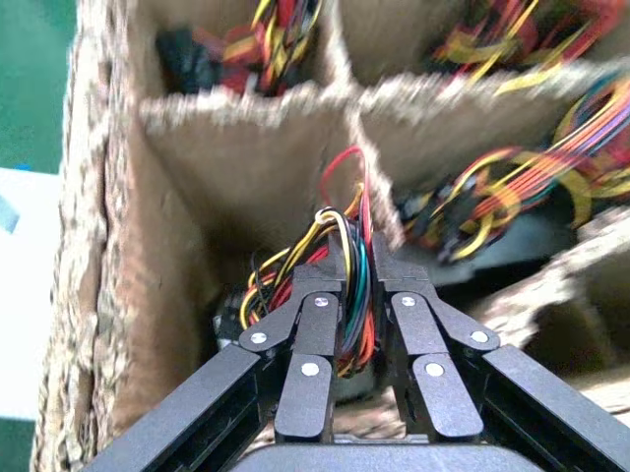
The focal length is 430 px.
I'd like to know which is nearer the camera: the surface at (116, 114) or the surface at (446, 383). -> surface at (446, 383)
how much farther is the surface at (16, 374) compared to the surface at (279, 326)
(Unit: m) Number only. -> 0.748
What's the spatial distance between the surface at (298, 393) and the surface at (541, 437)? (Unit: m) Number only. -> 0.047
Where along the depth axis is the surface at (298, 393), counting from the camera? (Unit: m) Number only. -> 0.081
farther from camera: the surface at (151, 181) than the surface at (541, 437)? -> Yes
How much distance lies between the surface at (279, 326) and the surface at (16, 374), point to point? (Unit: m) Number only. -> 0.979
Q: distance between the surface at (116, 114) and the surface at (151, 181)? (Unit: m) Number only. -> 0.040
